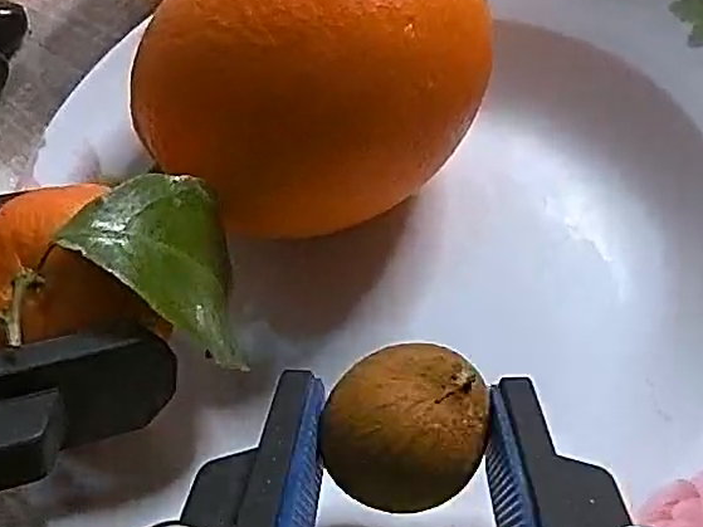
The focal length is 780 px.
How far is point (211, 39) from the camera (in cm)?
13.6
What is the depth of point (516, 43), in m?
0.19
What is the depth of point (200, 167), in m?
0.14
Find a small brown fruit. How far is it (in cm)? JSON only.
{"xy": [405, 428], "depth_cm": 10.7}
